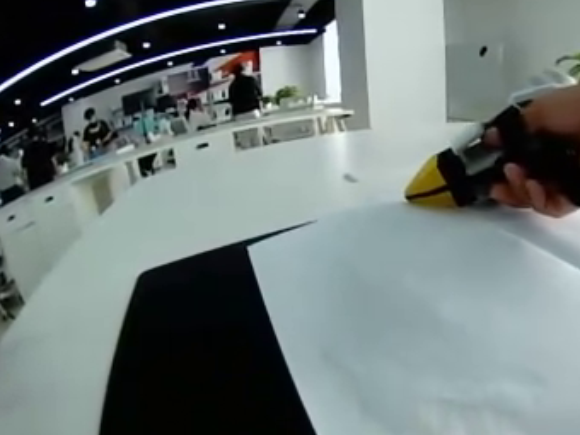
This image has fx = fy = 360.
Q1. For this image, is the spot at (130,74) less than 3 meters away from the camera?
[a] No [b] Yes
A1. a

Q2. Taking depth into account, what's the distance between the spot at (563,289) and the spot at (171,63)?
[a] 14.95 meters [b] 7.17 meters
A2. b

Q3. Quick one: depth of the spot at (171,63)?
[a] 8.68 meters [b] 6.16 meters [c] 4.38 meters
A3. b

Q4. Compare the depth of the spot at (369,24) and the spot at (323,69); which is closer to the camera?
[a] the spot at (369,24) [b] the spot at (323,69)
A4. a

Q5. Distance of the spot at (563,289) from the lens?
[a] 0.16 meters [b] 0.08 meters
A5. a

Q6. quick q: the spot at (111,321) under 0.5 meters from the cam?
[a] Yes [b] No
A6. a

